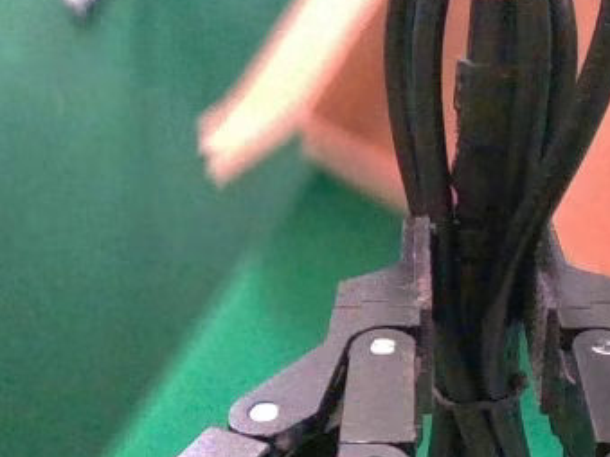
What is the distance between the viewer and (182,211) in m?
1.284

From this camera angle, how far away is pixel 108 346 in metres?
1.284

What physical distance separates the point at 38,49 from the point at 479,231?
1.469 metres

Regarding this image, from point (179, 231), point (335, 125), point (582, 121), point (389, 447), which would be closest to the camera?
point (389, 447)

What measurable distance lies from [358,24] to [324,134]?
0.060 metres

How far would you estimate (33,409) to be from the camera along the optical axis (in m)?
1.317

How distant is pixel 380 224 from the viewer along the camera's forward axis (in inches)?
16.59

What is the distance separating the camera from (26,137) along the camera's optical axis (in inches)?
57.49

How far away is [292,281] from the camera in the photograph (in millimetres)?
439

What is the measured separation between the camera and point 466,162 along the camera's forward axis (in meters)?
0.155

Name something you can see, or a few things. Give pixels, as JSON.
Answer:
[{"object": "thick black coiled power cord", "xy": [502, 107]}]

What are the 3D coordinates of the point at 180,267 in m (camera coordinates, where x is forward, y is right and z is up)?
(1.263, -0.186, -0.061)

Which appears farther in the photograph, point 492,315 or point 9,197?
point 9,197

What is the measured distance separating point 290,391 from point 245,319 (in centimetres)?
33.7

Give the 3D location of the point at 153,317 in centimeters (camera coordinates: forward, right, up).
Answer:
(126.2, -22.7, -13.8)

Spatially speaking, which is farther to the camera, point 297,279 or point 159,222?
point 159,222

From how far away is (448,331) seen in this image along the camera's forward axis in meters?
0.156

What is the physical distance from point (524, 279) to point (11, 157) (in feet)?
4.669
